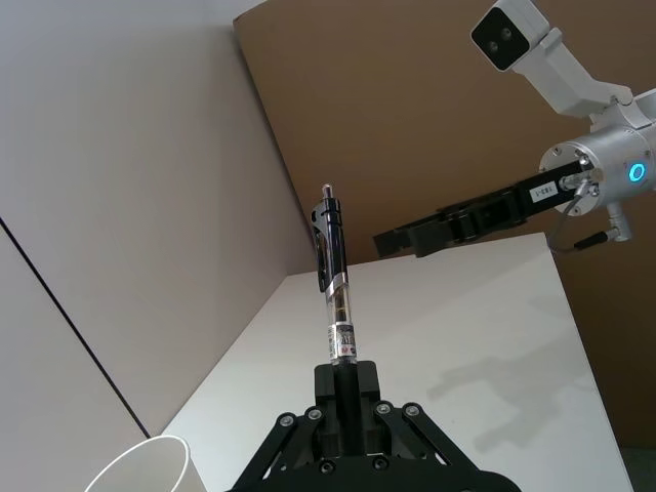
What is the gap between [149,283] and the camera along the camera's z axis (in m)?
0.556

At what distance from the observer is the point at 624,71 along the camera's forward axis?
2.039 feet

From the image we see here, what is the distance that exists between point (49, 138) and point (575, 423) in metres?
0.625

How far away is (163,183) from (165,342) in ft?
0.767

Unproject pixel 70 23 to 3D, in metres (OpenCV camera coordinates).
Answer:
(-0.334, -0.280, 0.515)

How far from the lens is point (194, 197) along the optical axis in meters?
0.661

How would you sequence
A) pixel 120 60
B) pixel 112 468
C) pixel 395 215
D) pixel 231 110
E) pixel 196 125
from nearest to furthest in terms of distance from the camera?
pixel 112 468 < pixel 120 60 < pixel 196 125 < pixel 231 110 < pixel 395 215

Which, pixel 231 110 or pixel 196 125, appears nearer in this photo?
pixel 196 125

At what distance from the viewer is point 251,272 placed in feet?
2.519

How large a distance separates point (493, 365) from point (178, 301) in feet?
1.431

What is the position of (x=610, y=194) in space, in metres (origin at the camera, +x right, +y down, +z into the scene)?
(0.202, -0.033, 0.288)

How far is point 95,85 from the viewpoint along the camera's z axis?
0.532 m

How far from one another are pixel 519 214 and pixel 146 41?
0.621m

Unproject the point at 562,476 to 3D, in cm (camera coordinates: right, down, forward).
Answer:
(18.7, 18.9, 32.1)

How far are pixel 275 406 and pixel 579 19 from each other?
0.713 meters

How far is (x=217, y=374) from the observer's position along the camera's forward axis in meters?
0.590

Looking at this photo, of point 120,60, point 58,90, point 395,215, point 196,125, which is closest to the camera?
point 58,90

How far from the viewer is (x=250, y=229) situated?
30.95 inches

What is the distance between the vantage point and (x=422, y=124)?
0.761 metres

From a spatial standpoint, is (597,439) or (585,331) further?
(585,331)

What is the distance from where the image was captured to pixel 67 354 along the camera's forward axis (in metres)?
0.442

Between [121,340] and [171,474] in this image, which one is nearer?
[171,474]

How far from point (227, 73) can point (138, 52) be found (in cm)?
21.8
